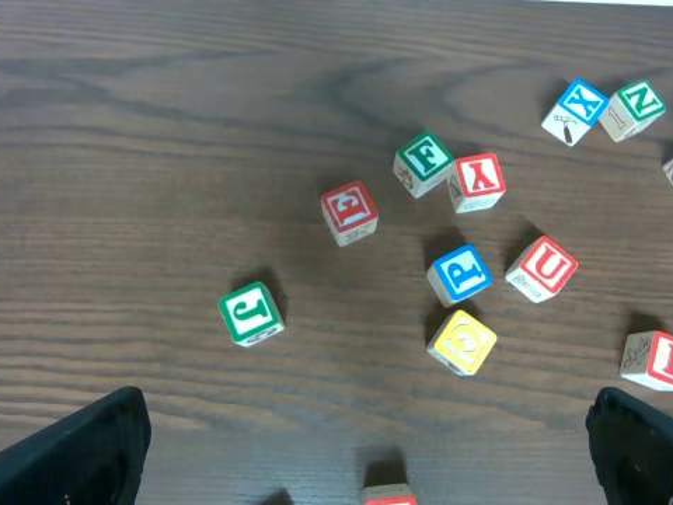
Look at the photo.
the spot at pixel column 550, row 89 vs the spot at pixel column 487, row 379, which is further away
Farther: the spot at pixel column 550, row 89

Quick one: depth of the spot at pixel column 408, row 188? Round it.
33cm.

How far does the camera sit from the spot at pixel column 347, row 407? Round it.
The spot at pixel column 347, row 407 sits about 30cm away.

